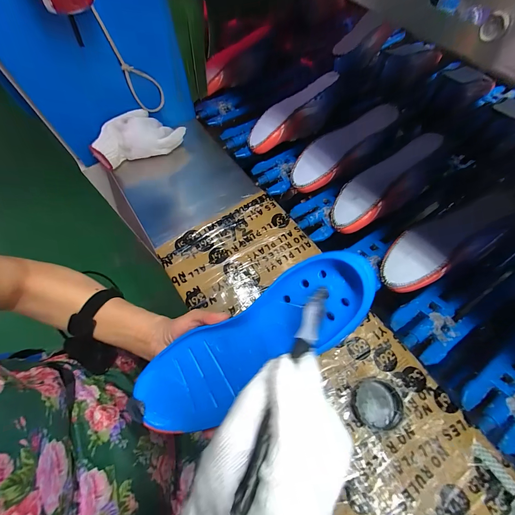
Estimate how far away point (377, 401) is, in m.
0.338
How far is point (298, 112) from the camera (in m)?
0.573
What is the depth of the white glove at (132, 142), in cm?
54.9
